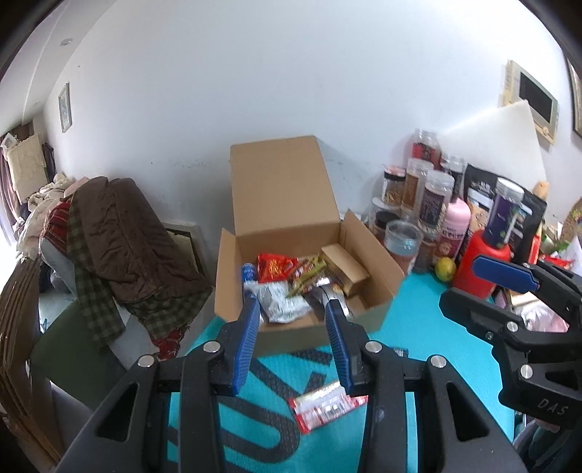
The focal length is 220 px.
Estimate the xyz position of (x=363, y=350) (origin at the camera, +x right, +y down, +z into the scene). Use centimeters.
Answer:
(2.7, 3.8, 7.3)

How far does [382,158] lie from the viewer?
0.512 meters

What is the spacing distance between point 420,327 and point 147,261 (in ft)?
2.775

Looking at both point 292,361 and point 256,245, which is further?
point 256,245

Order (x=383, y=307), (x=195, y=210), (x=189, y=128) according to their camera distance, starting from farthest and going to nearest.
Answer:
(x=195, y=210) → (x=189, y=128) → (x=383, y=307)

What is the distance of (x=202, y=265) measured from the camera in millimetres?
1006

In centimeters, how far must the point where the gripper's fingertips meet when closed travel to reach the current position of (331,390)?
22.4

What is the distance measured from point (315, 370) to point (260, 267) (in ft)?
0.722

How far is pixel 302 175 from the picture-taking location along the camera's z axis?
1.658ft

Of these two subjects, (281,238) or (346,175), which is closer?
(281,238)

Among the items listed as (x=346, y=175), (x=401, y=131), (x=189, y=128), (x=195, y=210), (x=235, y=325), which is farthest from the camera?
(x=195, y=210)

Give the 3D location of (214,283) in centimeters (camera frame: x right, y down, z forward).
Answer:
(-37.8, 18.3, 105.4)

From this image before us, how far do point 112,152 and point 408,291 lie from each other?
139.2 cm

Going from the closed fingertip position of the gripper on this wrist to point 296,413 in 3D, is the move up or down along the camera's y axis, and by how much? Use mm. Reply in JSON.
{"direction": "down", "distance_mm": 191}

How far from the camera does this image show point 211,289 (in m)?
0.847

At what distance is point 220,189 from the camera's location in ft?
2.446

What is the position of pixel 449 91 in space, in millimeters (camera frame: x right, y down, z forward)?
(383, -374, 336)

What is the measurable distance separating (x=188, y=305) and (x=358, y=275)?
654mm

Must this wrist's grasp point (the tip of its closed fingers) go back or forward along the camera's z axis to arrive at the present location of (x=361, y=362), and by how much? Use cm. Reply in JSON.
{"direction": "back", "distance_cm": 6.0}

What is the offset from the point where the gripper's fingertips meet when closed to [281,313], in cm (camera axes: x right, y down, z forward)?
(-1.4, 7.3, 21.8)

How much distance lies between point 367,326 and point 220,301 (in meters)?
0.226

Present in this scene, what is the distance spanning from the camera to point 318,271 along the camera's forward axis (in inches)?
14.32

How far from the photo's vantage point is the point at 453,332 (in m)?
0.322

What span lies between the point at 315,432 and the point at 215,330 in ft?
0.790

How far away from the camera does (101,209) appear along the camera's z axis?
20.70 inches

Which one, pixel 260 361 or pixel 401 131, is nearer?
pixel 260 361

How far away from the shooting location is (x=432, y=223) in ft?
1.245
